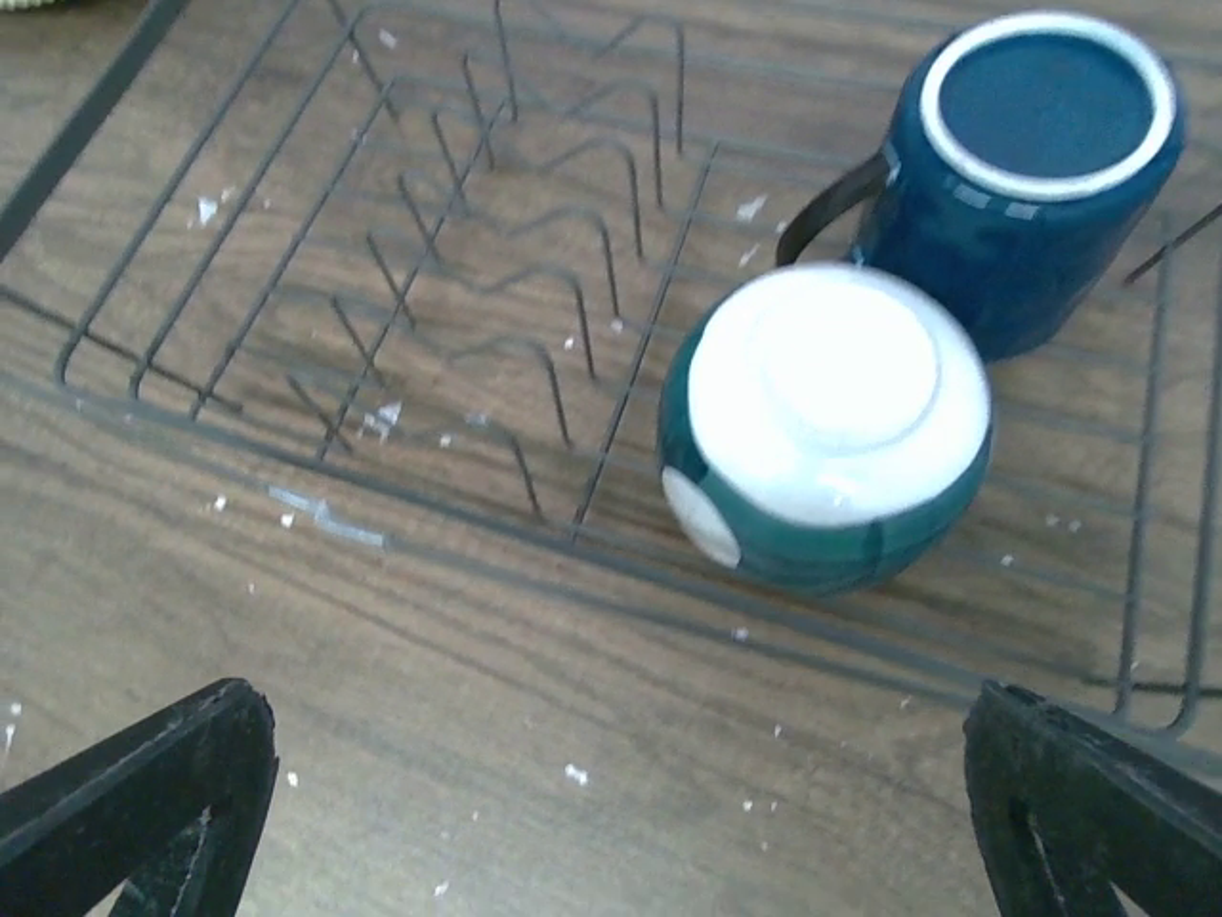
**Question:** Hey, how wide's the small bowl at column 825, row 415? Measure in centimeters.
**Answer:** 10.2

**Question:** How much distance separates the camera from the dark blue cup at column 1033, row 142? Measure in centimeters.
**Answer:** 22.2

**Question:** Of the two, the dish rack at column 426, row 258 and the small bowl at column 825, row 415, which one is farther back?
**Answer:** dish rack

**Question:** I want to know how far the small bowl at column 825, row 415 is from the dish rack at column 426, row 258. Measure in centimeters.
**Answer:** 22.1

